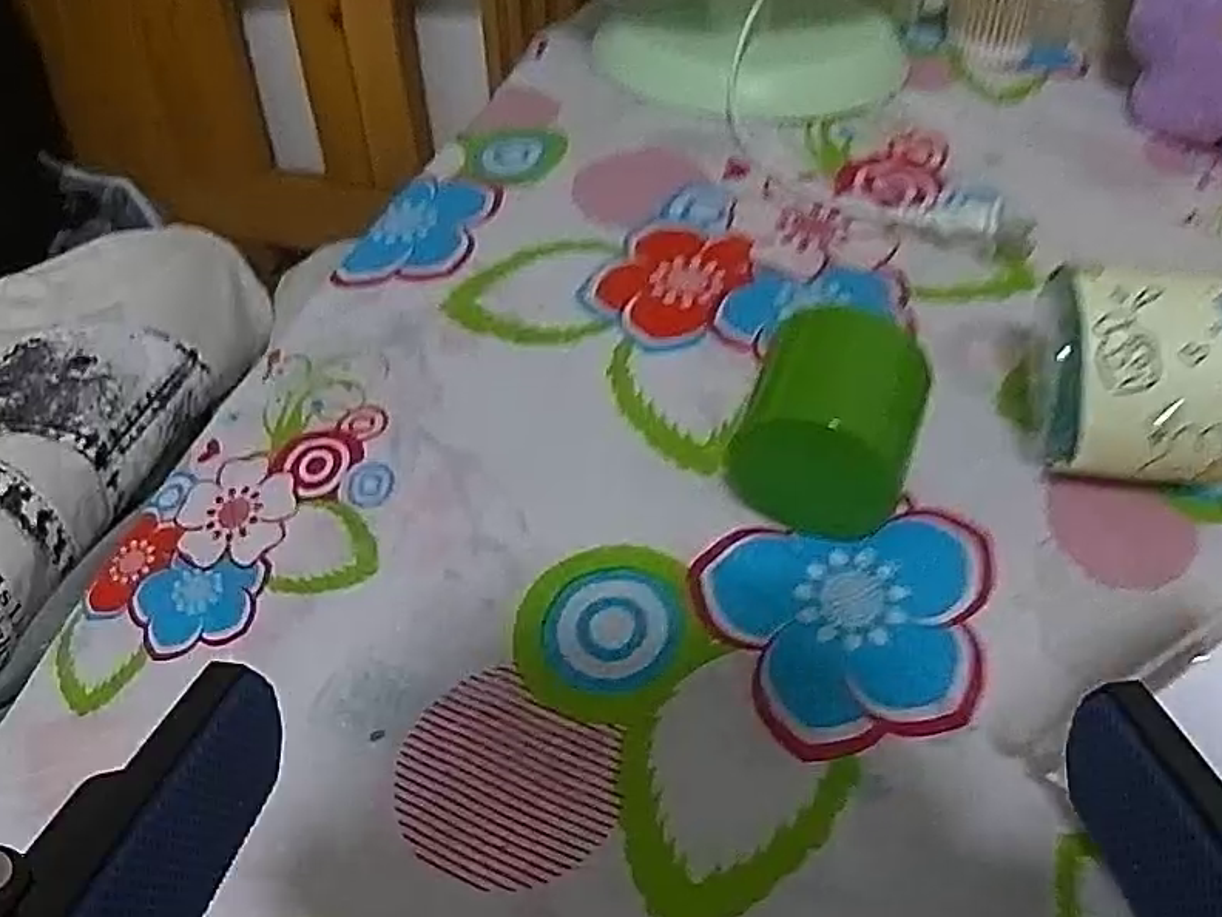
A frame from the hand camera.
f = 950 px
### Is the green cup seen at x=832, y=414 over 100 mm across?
nope

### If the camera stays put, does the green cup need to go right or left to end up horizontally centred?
left

